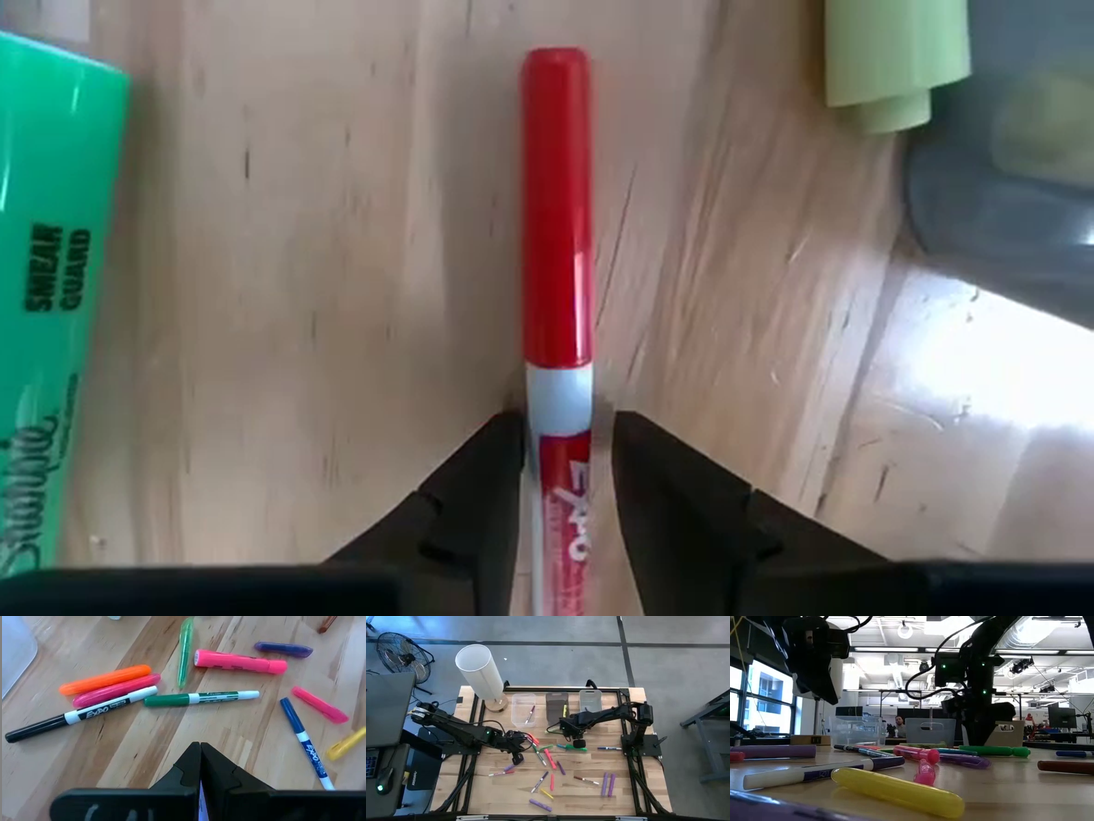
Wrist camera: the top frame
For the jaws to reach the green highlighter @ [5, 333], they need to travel 74 mm left, 30 mm up and 27 mm back.
